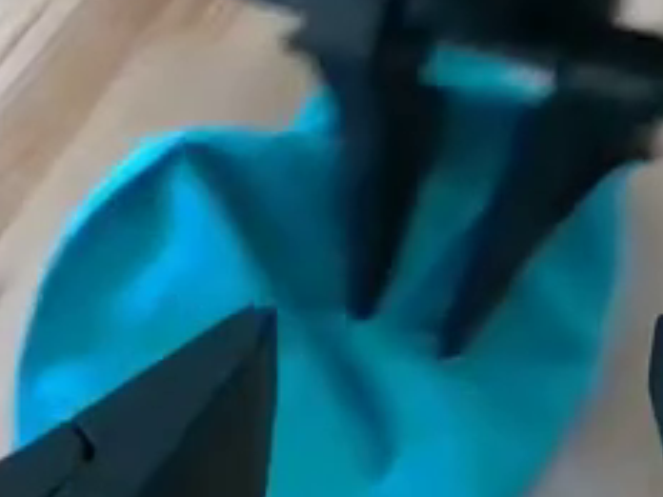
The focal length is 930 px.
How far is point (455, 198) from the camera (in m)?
0.270
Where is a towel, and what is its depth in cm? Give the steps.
Pixel: (421, 435)
Opposite edges: (70, 231), (532, 482)
Apparent size = sqrt((532 - 70)^2 + (482 - 231)^2) = 526 px
True size: about 14.6 cm
Depth = focal length * true size / apparent size = 930 * 14.6 / 526 = 25.8 cm
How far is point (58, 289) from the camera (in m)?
0.258
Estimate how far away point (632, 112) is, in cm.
22.0
